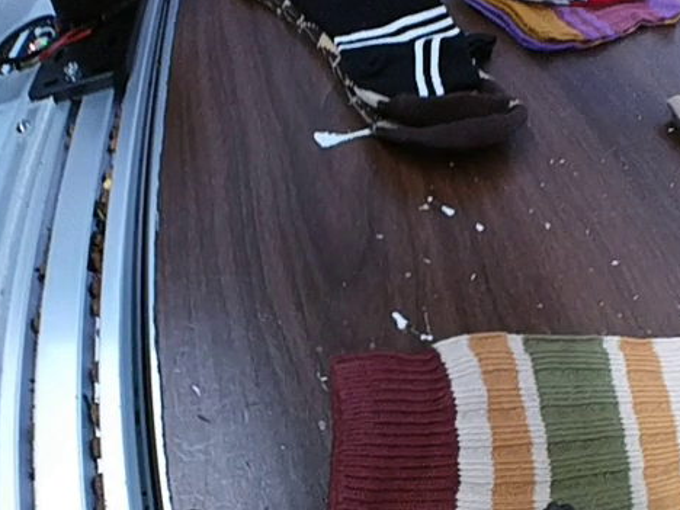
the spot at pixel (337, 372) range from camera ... 15 centimeters.
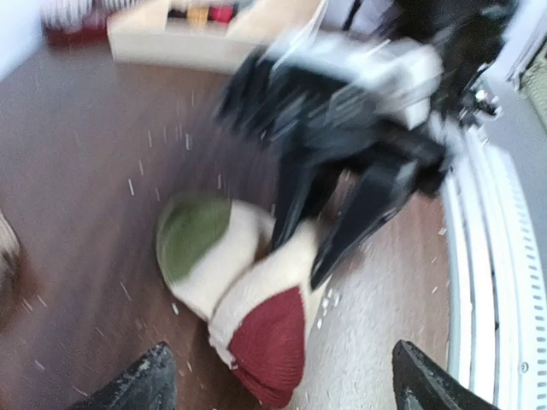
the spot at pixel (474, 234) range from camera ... 23 centimeters.
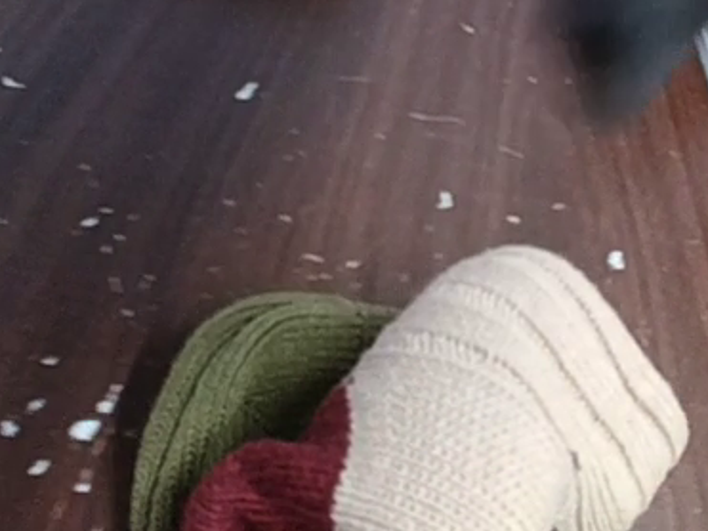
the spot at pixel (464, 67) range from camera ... 18 centimeters.
